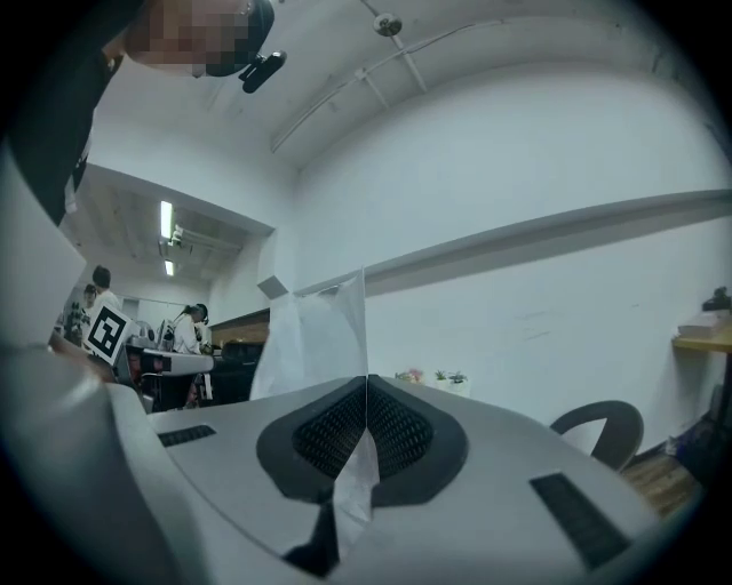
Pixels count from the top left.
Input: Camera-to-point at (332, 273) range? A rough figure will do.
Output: 1.2m
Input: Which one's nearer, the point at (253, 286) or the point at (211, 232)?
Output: the point at (253, 286)
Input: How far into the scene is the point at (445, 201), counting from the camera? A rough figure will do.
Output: 0.8m
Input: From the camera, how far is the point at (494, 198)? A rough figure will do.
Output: 0.7m
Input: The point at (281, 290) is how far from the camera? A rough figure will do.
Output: 1.5m
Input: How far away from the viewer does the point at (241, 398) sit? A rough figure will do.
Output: 1.1m
